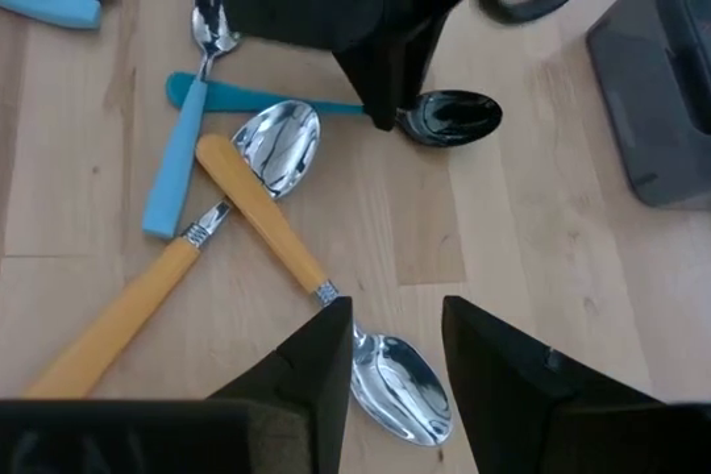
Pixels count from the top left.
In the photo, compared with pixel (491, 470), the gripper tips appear higher.
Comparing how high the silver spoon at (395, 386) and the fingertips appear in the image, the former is lower.
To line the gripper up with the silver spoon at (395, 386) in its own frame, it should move 0.3 inches to the right and 3.3 inches down.
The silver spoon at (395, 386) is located 4.3 inches from the end effector's fingertips.
